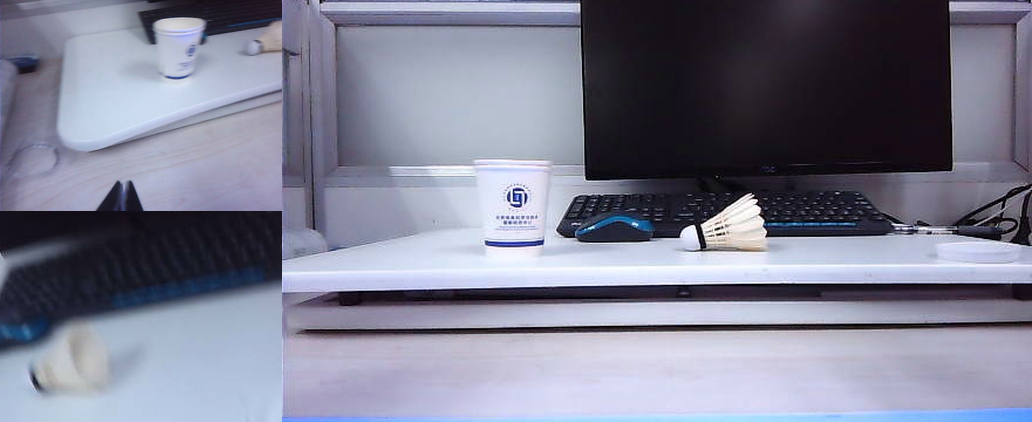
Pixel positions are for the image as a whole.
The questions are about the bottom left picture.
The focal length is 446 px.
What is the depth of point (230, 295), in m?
0.49
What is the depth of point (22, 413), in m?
0.43
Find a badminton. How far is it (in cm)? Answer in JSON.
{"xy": [72, 363], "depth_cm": 40.2}
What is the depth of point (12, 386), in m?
0.48
